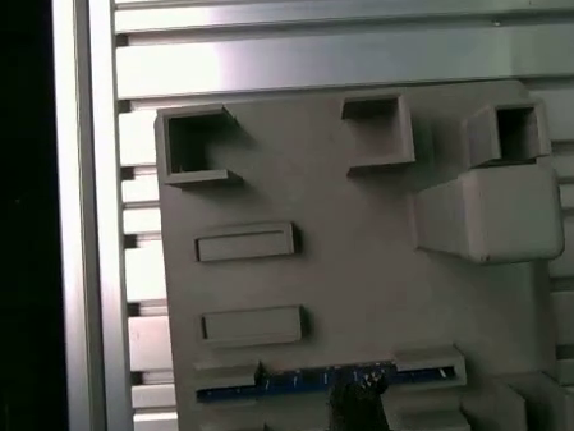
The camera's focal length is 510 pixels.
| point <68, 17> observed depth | 306 millimetres. |
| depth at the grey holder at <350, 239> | 286 millimetres. |
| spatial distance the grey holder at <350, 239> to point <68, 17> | 212 millimetres. |
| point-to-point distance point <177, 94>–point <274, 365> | 167 millimetres. |
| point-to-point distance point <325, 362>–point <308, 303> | 35 millimetres. |
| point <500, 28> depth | 290 millimetres. |
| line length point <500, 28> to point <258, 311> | 217 millimetres. |
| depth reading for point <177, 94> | 302 millimetres. |
